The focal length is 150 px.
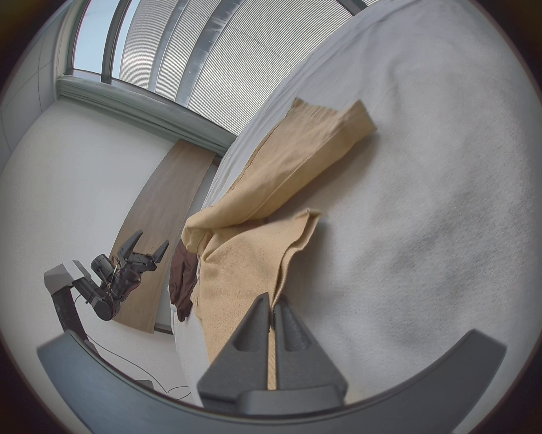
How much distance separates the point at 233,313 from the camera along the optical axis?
0.11 m

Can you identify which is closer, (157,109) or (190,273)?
(190,273)

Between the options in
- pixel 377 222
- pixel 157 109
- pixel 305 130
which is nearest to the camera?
pixel 377 222

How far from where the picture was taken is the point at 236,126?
1160 mm

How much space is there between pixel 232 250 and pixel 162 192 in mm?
1119

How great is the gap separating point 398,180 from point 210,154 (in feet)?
4.85

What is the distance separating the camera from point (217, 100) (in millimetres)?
965

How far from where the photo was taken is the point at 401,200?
0.206 feet

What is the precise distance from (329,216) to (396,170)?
5.5 centimetres

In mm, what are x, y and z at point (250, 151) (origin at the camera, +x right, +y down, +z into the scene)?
(-61, -198, 418)

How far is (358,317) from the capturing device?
0.06m

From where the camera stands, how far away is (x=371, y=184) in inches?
3.23

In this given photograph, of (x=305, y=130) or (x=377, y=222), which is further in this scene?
(x=305, y=130)

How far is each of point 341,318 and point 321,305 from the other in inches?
0.63

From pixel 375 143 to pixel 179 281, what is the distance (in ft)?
1.95

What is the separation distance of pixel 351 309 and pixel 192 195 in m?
1.20

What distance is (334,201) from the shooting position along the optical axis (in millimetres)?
104

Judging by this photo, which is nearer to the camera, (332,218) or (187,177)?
(332,218)

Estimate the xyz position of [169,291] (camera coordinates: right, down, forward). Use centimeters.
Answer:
(-38.9, 28.6, 45.7)

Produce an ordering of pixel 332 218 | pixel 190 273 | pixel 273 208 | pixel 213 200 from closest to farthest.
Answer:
pixel 332 218
pixel 273 208
pixel 190 273
pixel 213 200

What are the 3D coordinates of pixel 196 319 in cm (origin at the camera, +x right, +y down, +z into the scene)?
(-17.7, 24.3, 28.3)

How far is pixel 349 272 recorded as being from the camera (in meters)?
0.08

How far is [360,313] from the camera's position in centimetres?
6.1
